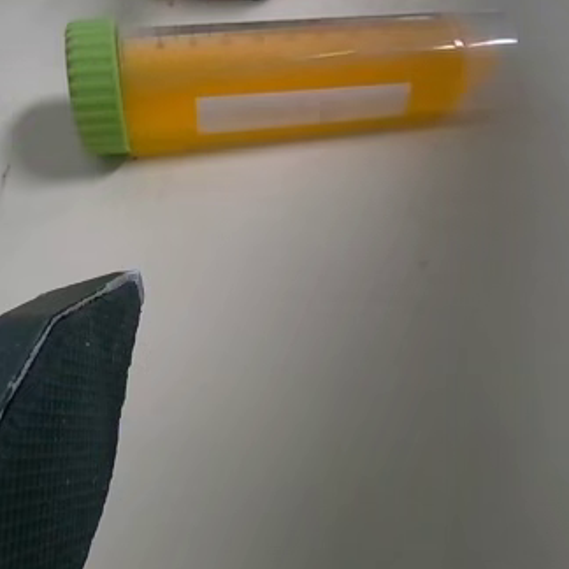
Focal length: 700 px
Quick one: is the yellow tube under 1.8 cm wide? (Y/N)
N

From the camera, how far is the yellow tube? I need it in cm. Round it. Use a full sentence.
The camera sees the yellow tube at a depth of 17 cm.

Before I go further, how long is the yellow tube? I need it in cm. Round it. Use a full sentence.
The true length of the yellow tube, not its pixel size, is 10 cm.

